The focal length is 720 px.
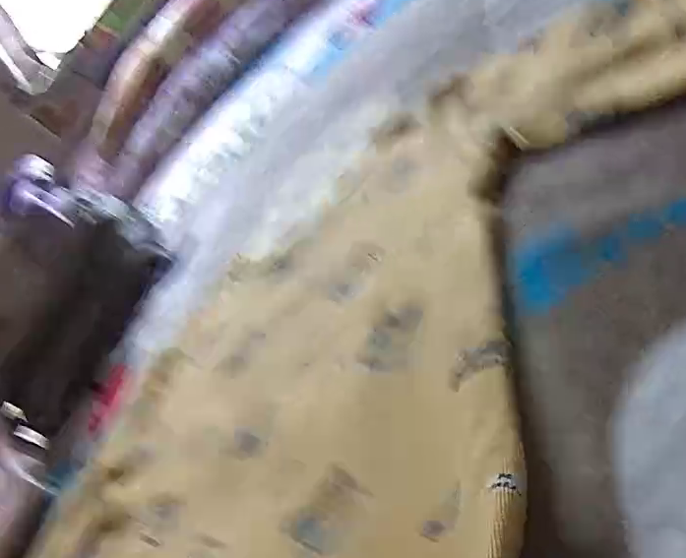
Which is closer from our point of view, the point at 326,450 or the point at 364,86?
the point at 326,450

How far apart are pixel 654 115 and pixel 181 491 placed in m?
0.273

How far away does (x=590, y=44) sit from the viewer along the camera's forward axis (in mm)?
303

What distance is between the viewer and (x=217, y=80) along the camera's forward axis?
4.740ft

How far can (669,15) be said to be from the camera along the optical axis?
26.2 cm

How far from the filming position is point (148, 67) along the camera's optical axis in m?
1.600

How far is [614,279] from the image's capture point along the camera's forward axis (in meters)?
0.199

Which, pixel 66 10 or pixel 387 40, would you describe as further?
pixel 66 10

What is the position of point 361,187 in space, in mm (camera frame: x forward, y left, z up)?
(414, -10, 52)

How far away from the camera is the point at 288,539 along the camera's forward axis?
24.8 cm

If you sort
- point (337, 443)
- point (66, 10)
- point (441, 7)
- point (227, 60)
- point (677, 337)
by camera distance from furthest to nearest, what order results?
point (66, 10) → point (227, 60) → point (441, 7) → point (337, 443) → point (677, 337)

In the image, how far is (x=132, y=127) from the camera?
1656 mm

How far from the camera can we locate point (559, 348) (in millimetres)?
201

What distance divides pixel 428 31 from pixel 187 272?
29.2 cm

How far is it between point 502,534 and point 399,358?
10.6 centimetres

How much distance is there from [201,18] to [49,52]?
2.131ft

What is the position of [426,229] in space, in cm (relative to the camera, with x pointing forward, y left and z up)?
(30.8, -3.5, 2.1)

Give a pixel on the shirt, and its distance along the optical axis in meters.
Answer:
[326, 390], 0.286 meters
